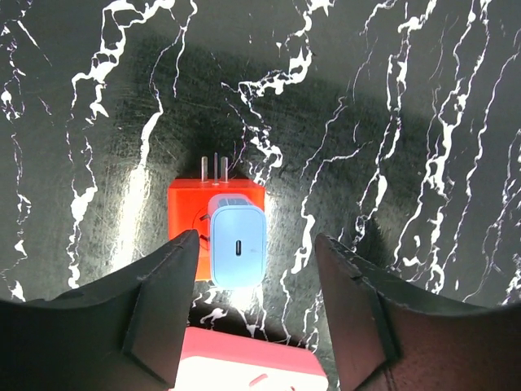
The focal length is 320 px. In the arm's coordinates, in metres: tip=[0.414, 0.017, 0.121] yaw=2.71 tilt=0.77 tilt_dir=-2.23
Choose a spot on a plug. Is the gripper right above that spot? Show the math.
Plug: at (189, 195)
Going straight down, the gripper lands at: (253, 234)
Error right in the picture ≈ -0.031 m
Error up in the picture ≈ 0.015 m
Picture right, in the arm's axes = (cos(yaw), sin(yaw)) = (cos(2.71), sin(2.71)) = (-0.908, 0.418)
Picture up, in the arm's axes = (-sin(yaw), cos(yaw)) = (-0.418, -0.908)
Move = error right * picture right + error up * picture up = -0.031 * (-0.908, 0.418) + 0.015 * (-0.418, -0.908) = (0.022, -0.027) m
Goal = tip + move = (0.414, 0.017) + (0.022, -0.027) = (0.436, -0.010) m
Length of the move = sqrt(0.022^2 + (-0.027)^2) = 0.035 m
Lined up (within 0.02 m)? 0.035 >= 0.02, so no
